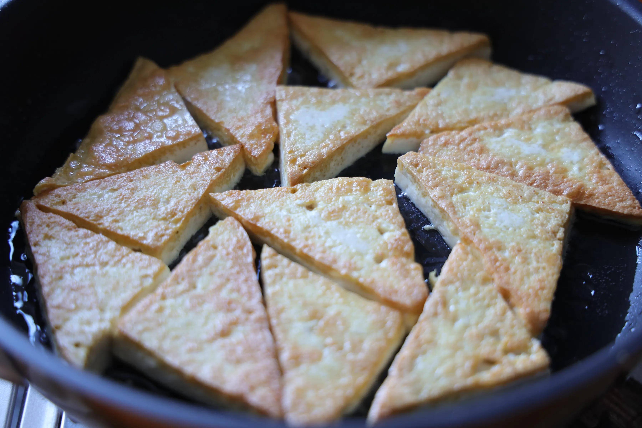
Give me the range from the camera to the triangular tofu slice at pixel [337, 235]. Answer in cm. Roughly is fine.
Approximately 25 cm.

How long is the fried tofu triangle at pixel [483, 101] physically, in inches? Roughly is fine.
Approximately 3 in.

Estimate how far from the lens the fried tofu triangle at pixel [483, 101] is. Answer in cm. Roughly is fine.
Approximately 30 cm.

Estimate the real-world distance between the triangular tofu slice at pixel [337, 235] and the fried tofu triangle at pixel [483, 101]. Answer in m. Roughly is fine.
Approximately 0.09 m.

